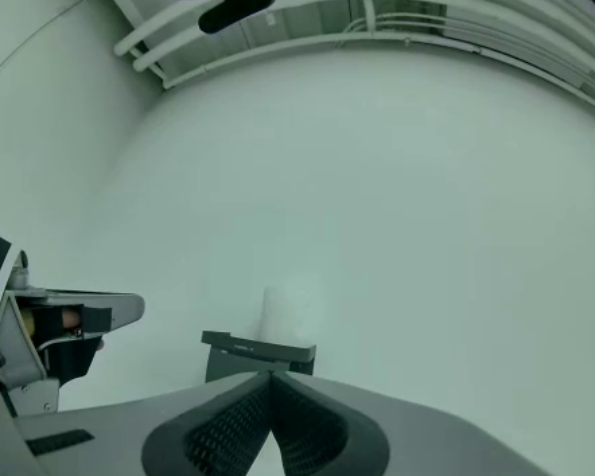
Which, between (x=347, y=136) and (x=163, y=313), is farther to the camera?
(x=347, y=136)

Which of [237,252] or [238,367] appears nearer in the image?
[238,367]

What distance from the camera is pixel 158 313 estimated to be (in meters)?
0.39

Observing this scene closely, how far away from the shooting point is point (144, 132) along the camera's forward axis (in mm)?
915

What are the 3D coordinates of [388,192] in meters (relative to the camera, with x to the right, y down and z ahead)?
(0.194, -0.100, 0.429)

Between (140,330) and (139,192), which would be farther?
(139,192)

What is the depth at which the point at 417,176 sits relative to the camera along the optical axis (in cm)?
43.7

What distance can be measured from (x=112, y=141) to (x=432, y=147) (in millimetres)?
1464

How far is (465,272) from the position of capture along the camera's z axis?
32.1 centimetres

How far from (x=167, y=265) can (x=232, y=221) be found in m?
0.20

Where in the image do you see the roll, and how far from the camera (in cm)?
[288,315], 32.4 cm

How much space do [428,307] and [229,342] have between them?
0.33m

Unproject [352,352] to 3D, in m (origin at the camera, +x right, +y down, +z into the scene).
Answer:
(0.093, 0.183, 0.294)

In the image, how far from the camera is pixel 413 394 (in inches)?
9.56

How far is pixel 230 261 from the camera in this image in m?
0.42

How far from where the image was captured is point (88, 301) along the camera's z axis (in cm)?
10.3

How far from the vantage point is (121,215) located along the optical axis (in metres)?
0.60

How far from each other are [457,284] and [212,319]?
1.543ft
